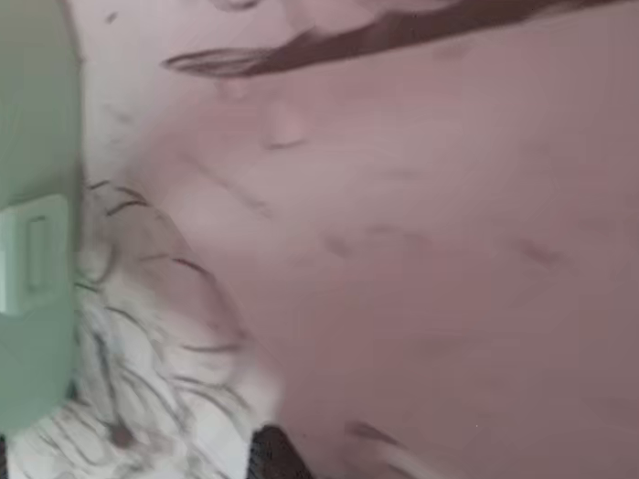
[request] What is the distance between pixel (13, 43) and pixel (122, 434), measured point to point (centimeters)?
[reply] 8
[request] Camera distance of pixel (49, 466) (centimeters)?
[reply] 15
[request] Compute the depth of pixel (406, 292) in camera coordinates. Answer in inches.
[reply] 4
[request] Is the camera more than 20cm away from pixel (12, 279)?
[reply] No
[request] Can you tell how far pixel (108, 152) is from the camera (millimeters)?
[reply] 114
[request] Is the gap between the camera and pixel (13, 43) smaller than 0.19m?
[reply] Yes
